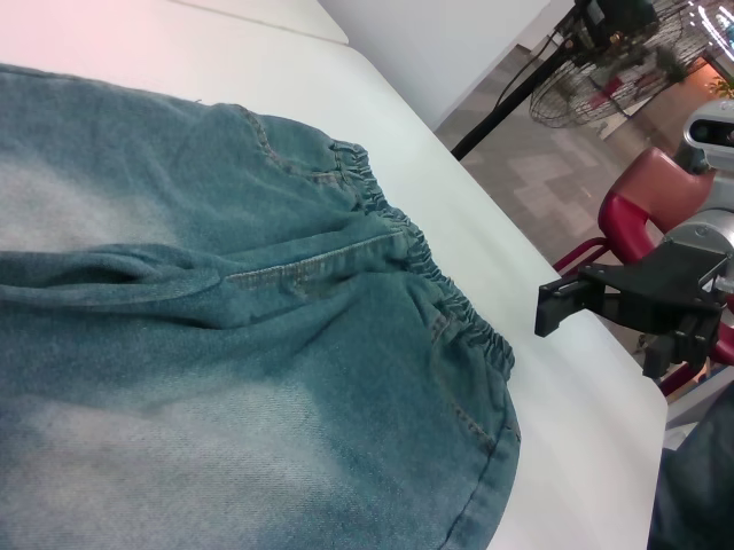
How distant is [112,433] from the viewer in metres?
0.27

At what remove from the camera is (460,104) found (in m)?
0.97

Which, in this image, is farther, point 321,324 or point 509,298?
point 509,298

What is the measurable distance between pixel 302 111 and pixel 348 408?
0.35 metres

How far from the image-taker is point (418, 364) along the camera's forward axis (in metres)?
0.47

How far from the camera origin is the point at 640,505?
22.55 inches

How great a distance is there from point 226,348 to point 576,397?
1.310 ft

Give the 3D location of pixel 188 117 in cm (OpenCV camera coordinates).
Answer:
(-11.0, -10.4, 45.1)

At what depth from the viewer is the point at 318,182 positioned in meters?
0.52

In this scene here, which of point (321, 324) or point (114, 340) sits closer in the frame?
point (114, 340)

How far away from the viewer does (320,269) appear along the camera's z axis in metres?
0.44

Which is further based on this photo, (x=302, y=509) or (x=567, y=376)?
(x=567, y=376)

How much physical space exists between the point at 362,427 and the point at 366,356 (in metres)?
0.06

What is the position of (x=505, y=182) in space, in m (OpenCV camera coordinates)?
(0.651, -0.431, 3.135)

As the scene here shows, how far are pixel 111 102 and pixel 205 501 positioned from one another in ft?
0.82

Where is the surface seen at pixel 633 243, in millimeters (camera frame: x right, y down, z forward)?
(616, -79, 1585)

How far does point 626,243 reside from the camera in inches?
62.42

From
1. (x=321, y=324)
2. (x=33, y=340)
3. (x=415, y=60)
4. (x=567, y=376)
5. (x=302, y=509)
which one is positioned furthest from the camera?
(x=415, y=60)

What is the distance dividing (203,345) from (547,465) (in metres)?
0.30

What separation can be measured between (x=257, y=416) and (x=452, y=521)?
0.13 m

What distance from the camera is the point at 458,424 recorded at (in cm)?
45.3

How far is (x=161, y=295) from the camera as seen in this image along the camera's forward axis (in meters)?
0.30

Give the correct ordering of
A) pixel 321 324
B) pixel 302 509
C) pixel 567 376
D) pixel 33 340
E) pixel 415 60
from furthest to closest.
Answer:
pixel 415 60
pixel 567 376
pixel 321 324
pixel 302 509
pixel 33 340
